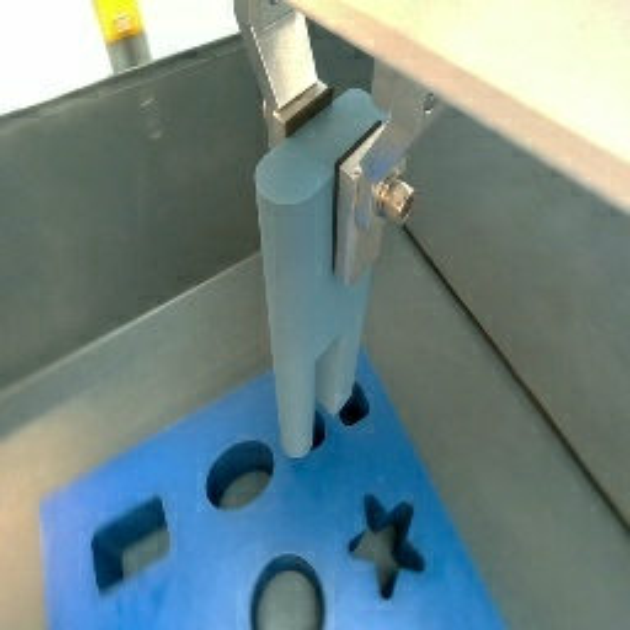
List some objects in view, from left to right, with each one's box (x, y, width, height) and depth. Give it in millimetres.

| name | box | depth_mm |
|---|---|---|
| blue shape sorting board | [42, 357, 462, 273] | 264 |
| yellow and gray cylinder | [94, 0, 56, 74] | 300 |

